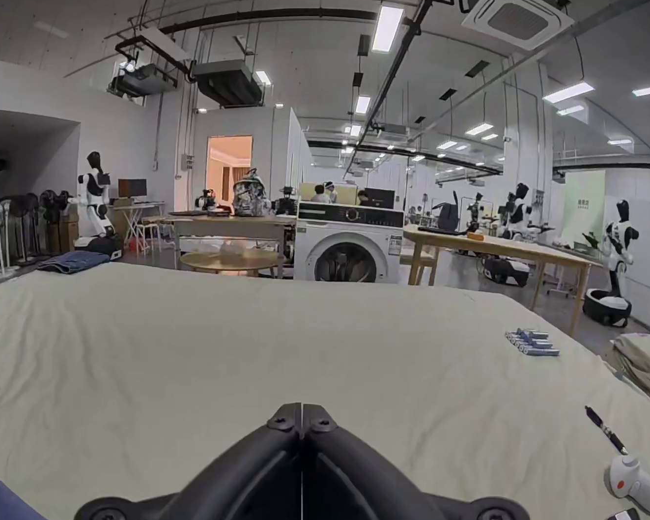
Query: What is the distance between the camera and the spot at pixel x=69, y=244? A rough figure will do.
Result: about 338 cm
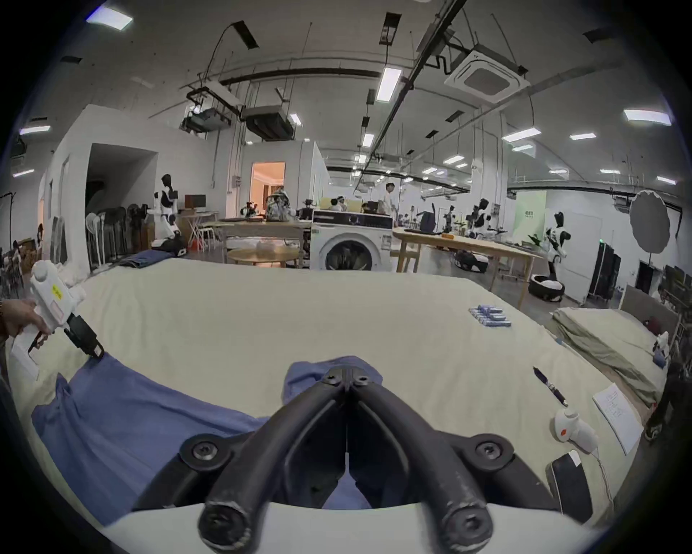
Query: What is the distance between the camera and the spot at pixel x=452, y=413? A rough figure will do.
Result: about 26 cm
